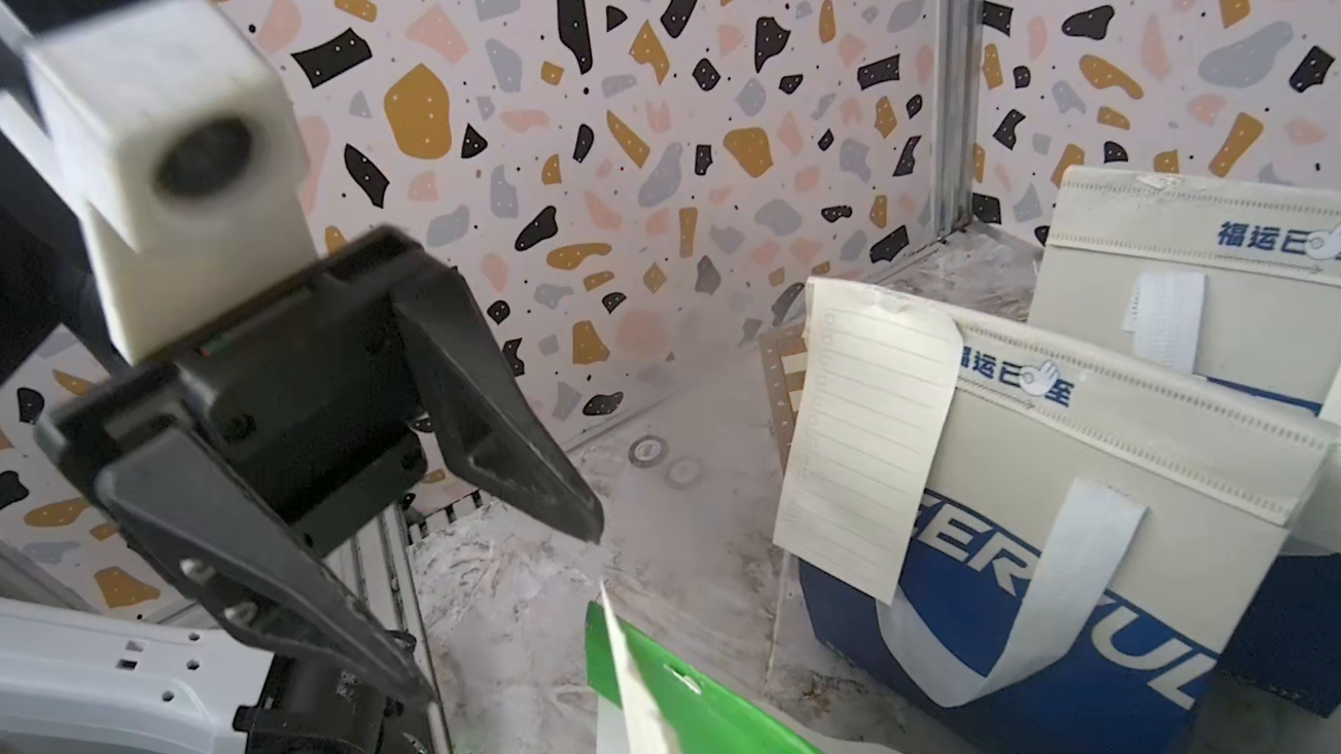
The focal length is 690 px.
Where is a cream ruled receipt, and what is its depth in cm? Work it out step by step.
Pixel: (881, 340)
Opposite edges: (847, 582), (889, 292)
Size in pixels = sqrt((889 - 847)^2 + (582 - 292)^2) = 293 px
Actual size ≈ 13.6 cm
Depth = focal length * actual size / size in pixels = 690 * 13.6 / 293 = 32.0 cm
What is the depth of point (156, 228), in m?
0.126
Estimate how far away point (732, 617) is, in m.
0.527
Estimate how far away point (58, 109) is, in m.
0.107
